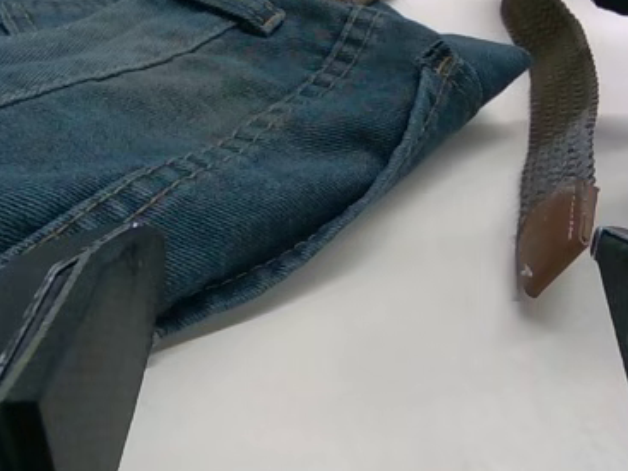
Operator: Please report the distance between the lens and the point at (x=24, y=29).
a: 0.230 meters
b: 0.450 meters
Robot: a
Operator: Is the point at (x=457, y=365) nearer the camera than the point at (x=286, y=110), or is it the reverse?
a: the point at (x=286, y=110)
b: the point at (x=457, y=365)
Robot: b
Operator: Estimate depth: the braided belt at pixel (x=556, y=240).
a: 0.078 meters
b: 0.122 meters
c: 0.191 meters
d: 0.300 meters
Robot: c
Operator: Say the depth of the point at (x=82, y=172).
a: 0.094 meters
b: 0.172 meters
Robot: b
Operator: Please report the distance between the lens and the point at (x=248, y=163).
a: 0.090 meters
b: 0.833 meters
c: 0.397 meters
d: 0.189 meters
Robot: d
